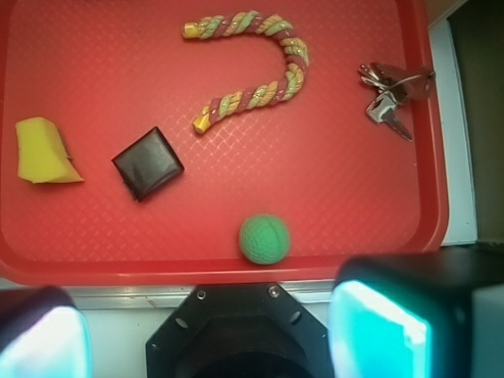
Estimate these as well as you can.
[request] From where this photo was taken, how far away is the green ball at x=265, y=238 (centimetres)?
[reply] That's 25.2 cm.
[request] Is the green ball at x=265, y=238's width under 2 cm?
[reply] No
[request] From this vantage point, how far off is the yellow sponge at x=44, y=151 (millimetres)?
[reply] The yellow sponge at x=44, y=151 sits about 272 mm away.
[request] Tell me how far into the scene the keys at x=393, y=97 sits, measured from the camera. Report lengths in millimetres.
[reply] Estimated at 297 mm.
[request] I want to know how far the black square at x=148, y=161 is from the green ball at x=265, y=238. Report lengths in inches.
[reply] Around 4.5 in.
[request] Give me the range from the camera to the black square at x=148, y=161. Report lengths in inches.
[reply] Depth: 11.1 in.
